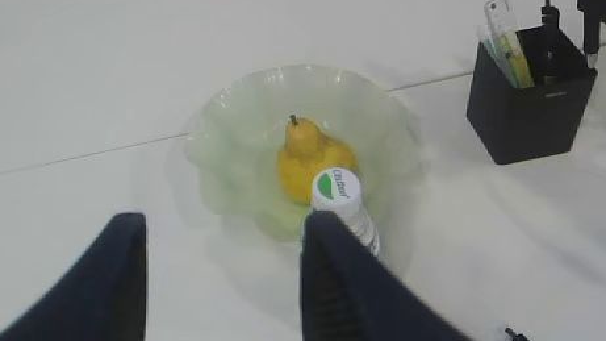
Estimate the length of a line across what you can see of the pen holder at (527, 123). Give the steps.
True span ≈ 12.4 cm
Opposite edges: (518, 160), (542, 31)
Apparent span = √((542 − 518)² + (160 − 31)²) = 131 px
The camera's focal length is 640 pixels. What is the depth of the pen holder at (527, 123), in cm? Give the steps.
Distance = focal length × true span ÷ apparent span = 640 × 12.4 ÷ 131 = 60.6 cm
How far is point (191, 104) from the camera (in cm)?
74.9
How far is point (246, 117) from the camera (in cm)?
68.3
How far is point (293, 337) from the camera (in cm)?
53.1
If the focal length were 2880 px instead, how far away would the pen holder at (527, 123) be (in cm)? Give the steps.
Distance = focal length × true span ÷ apparent span = 2880 × 12.4 ÷ 131 = 272.6 cm
